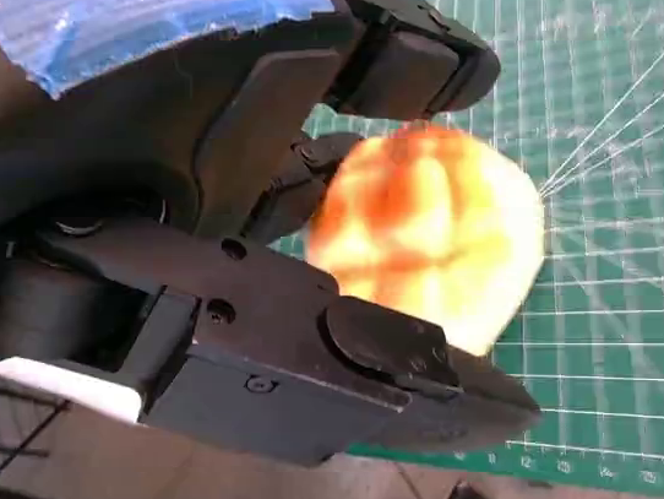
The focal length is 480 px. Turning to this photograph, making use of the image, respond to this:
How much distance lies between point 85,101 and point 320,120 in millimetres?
196

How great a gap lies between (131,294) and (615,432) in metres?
0.131

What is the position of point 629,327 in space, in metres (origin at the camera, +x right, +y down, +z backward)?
(0.086, 0.023, -0.139)

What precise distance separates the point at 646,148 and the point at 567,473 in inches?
4.18

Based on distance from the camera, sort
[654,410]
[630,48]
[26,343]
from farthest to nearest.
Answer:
[630,48]
[654,410]
[26,343]

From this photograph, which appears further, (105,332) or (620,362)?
(620,362)

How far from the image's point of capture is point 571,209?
16.2 centimetres

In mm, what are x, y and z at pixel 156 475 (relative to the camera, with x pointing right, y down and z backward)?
(-413, 530, -1107)

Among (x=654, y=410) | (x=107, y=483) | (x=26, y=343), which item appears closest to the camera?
(x=26, y=343)

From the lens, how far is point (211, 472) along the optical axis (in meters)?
1.043

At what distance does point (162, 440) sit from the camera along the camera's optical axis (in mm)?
1145

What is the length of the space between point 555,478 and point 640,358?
1.62 inches

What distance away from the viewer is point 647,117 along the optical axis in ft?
0.534

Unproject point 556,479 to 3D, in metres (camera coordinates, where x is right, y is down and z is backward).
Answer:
(0.062, 0.064, -0.131)

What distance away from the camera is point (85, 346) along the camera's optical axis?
0.067 metres

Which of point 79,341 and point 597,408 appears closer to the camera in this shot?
point 79,341

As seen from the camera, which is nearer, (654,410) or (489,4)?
(654,410)

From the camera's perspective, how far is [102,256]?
59 millimetres

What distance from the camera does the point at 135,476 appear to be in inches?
44.64

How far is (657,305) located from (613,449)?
4.3cm

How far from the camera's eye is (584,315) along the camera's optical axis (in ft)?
0.478

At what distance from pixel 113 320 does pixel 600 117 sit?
17.3 centimetres

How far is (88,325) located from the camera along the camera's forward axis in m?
0.064
